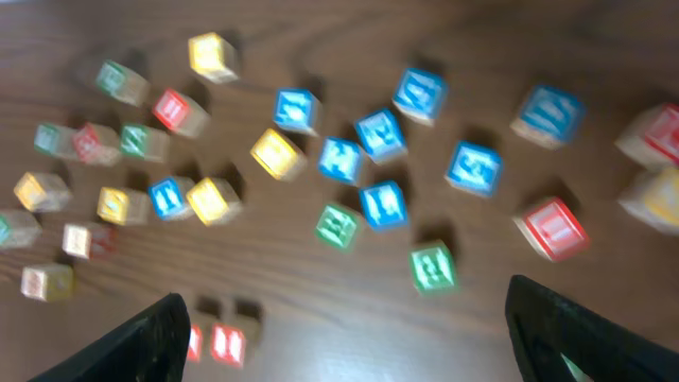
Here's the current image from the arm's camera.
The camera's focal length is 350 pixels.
Operator: If I drag the wooden block near (40,190) straight toward the yellow-topped cube near (274,152), which way does it move in the image, left or right?
Options: left | right
Robot: right
Operator: With left and right reversed by mistake, which of the yellow-topped cube near (274,152) or the wooden block near (40,190) would be picked as 'the one on the right'?
Options: the wooden block | the yellow-topped cube
Robot: the wooden block
